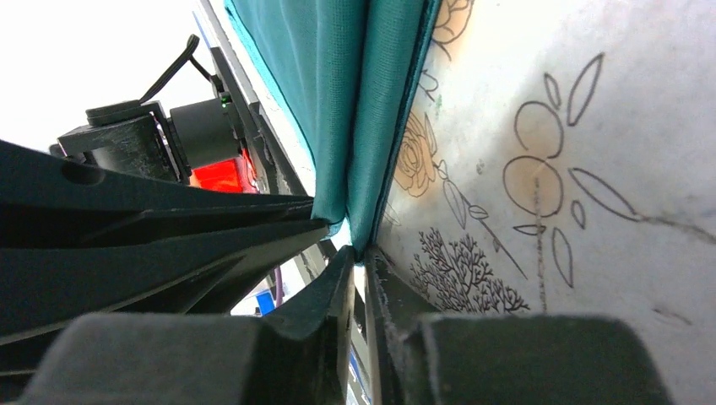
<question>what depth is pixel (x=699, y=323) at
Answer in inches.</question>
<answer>1.8 inches</answer>
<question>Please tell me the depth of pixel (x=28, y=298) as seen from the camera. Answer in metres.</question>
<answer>0.078 metres</answer>
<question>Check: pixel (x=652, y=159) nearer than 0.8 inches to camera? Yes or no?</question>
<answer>no</answer>
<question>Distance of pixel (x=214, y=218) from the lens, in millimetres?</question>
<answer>119 millimetres</answer>
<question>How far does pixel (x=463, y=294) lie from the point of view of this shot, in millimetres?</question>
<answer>96 millimetres</answer>
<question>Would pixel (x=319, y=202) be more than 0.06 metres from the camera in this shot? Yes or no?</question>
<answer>yes</answer>
